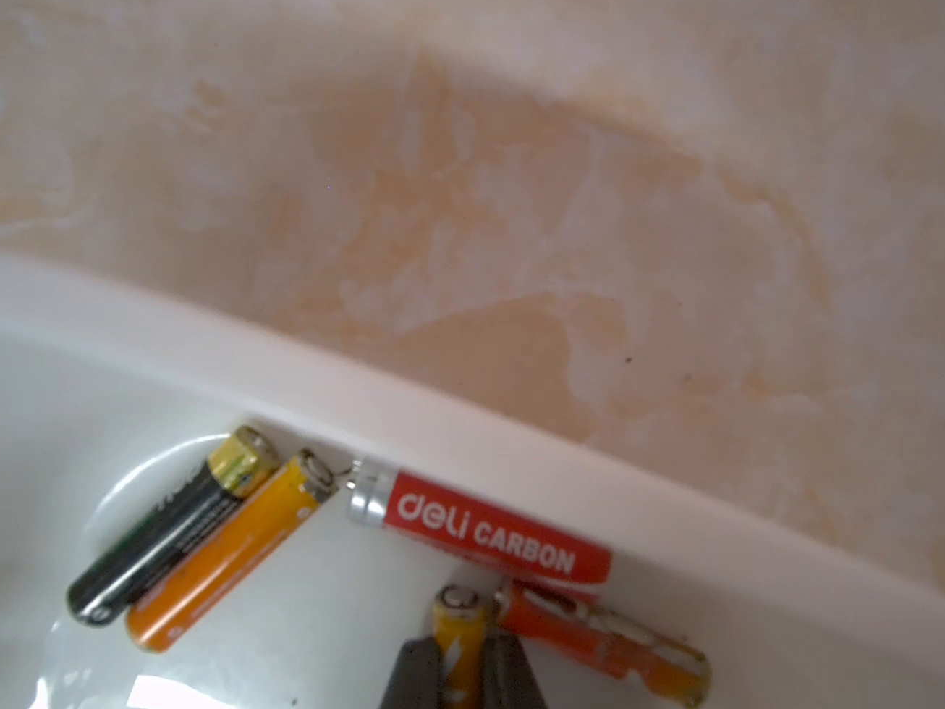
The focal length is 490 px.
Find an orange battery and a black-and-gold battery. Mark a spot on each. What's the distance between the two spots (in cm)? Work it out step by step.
Orange battery: pixel (223, 553), depth ≈ 8.6 cm
Black-and-gold battery: pixel (171, 530), depth ≈ 8.7 cm
Difference in the image plane ≈ 1.0 cm
Depth difference = 8.7 − 8.6 = 0.1 cm
Straight-line distance = √(difference in the image plane² + depth difference²) = √(1.0² + 0.1²) = 1.0 cm
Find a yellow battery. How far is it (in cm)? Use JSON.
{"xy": [460, 605], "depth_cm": 9.1}
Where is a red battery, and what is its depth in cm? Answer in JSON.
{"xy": [493, 534], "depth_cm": 8.6}
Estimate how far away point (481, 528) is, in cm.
8.5
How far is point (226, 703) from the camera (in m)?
0.10
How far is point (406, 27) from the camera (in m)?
0.10
